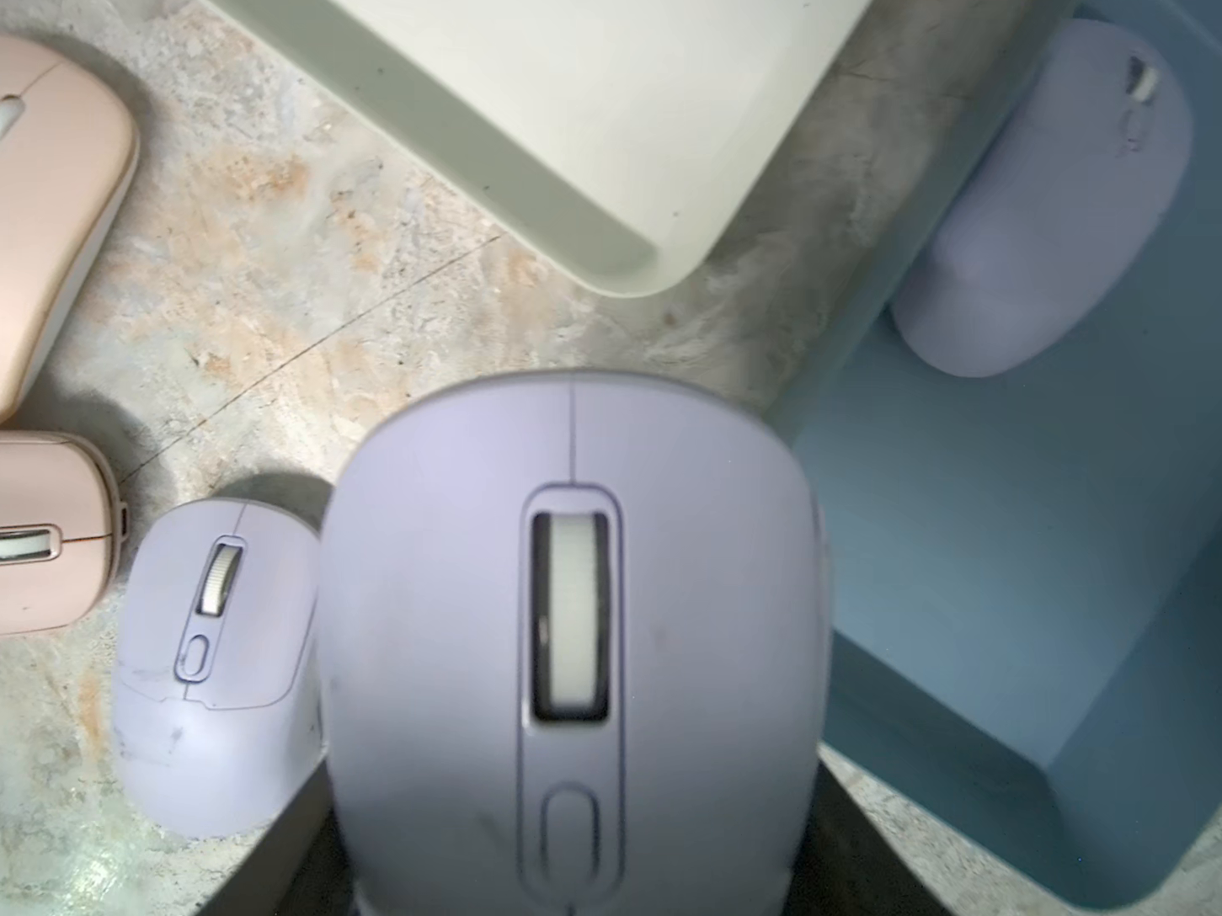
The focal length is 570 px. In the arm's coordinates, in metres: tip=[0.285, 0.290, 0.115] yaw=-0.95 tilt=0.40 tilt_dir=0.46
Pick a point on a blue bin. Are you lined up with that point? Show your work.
Blue bin: at (1053, 567)
Going straight down, the gripper lands at: (542, 541)
Offset right in the image ≈ 0.196 m
Offset up in the image ≈ -0.013 m
Image right, in the arm's axes = (cos(yaw), sin(yaw)) = (cos(-0.95), sin(-0.95)) = (0.582, -0.813)
Image up, in the arm's axes = (-sin(yaw), cos(yaw)) = (0.813, 0.582)
Move = offset right · image right + offset up · image up = 0.196 · (0.582, -0.813) + (-0.013) · (0.813, 0.582) = (0.104, -0.167) m
Target = tip + move = (0.285, 0.290) + (0.104, -0.167) = (0.389, 0.123) m
Length of the move = √(0.104² + (-0.167)²) = 0.197 m
Lined up (within 0.02 m)? 0.197 ≥ 0.02, so no
